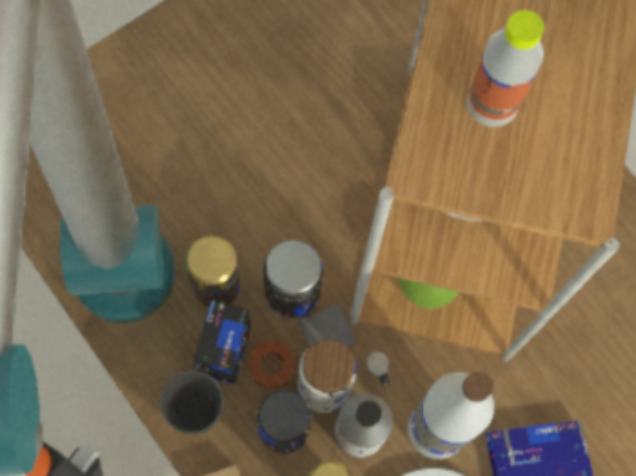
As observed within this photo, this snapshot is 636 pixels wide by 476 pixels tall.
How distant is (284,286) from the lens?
4.208 ft

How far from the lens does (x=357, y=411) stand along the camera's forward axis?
3.908ft

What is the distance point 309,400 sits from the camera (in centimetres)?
129.4

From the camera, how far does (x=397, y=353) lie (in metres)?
1.377

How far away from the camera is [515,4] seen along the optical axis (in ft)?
3.373

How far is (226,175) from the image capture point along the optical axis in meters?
1.456

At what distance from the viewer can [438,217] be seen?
1.191m
